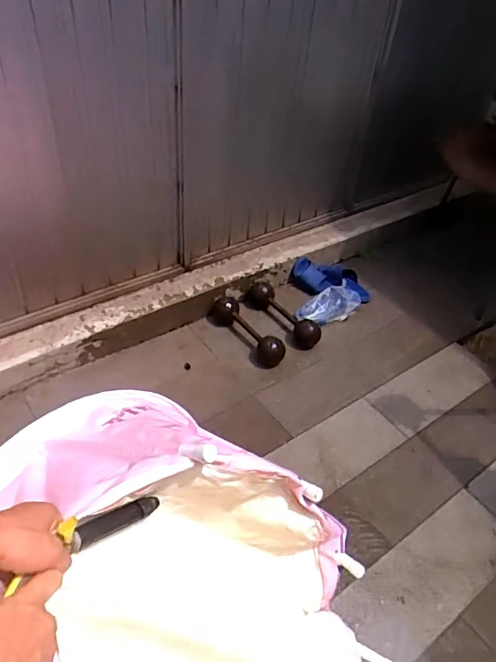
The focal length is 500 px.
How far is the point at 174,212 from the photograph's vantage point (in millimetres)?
1528

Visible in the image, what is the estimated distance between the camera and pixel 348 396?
1.639 m

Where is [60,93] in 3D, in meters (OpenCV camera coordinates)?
(-0.434, -0.548, 1.159)

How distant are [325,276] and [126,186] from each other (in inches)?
39.24

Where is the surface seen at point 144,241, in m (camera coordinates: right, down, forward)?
(-0.319, -0.277, 1.553)

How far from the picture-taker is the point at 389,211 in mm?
2495

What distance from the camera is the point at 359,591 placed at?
119.6 cm

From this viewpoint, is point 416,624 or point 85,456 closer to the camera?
point 85,456

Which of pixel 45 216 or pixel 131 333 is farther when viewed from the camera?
pixel 131 333

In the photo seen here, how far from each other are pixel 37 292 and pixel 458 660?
1458 mm

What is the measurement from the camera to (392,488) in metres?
1.392

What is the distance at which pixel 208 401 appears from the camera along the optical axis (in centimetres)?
159.9

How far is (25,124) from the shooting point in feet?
3.829

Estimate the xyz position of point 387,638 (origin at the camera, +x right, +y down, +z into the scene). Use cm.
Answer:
(31.5, 69.2, 113.1)

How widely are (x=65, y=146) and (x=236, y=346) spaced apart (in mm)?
859

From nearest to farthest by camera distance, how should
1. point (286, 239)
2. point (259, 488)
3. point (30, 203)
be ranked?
point (259, 488)
point (30, 203)
point (286, 239)

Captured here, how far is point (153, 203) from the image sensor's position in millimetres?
1432

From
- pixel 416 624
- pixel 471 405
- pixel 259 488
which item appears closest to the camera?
pixel 259 488

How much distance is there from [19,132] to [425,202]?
1915 millimetres

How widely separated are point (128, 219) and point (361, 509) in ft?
3.392

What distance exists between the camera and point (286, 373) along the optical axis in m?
1.706

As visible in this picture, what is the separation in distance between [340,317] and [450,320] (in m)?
0.437

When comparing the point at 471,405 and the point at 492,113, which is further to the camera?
the point at 492,113
